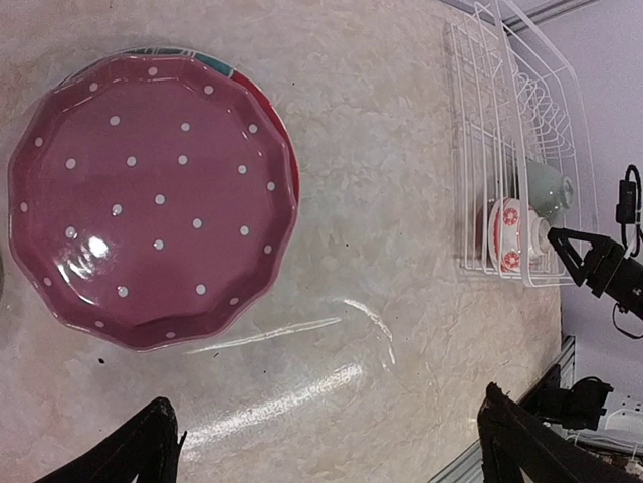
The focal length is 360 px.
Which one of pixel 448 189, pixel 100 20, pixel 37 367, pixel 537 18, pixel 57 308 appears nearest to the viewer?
pixel 57 308

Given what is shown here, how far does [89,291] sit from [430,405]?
394 millimetres

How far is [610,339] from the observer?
23.23 inches

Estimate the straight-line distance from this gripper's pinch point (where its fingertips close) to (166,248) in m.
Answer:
0.162

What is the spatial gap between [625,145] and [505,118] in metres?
0.280

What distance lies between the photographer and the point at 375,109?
376 mm

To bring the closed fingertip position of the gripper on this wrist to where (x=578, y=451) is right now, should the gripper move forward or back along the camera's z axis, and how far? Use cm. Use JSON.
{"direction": "back", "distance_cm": 4.0}

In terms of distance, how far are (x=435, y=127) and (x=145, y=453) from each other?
1.485 ft

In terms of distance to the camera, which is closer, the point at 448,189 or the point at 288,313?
the point at 288,313

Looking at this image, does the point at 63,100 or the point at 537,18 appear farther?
the point at 537,18

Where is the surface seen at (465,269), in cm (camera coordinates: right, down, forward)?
(18.9, 3.6, 44.3)

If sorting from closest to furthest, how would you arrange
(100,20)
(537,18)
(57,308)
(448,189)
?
1. (57,308)
2. (100,20)
3. (448,189)
4. (537,18)

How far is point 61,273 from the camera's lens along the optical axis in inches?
6.81

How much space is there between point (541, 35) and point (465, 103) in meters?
0.215

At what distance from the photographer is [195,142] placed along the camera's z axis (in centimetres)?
22.8

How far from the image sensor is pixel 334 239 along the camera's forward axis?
33.9 cm

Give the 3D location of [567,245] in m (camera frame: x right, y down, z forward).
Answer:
(0.315, 0.004, 0.383)

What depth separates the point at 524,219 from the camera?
0.343 m

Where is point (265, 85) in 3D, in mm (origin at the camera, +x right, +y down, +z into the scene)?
(-53, -147, 309)

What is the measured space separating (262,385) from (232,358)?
0.126 feet

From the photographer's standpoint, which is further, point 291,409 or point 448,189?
point 448,189

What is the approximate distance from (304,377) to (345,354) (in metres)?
0.048

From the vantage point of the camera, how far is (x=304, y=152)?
327 mm

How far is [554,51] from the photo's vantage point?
0.501 meters

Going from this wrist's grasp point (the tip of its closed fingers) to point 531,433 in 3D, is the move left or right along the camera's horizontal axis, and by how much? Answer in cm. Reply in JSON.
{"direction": "right", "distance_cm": 4.8}

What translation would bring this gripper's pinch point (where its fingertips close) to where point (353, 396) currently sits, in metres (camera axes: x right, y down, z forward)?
(0.030, 0.108, 0.247)

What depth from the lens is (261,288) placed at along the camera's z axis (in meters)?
0.233
